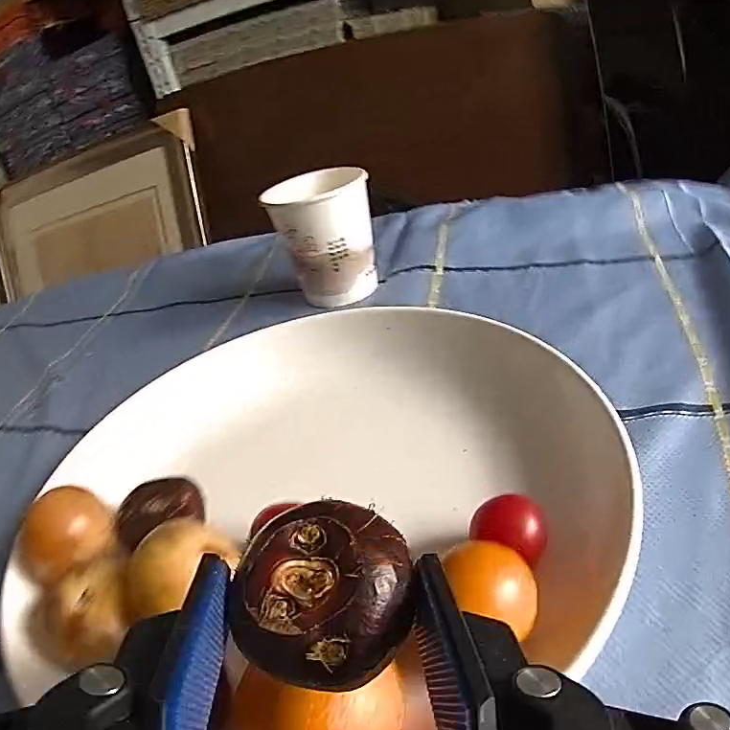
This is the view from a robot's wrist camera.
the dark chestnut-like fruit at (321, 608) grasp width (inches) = 1.4
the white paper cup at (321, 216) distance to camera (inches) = 14.3
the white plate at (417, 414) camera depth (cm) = 28.3
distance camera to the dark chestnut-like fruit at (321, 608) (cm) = 10.7
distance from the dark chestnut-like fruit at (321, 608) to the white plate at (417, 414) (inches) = 7.3
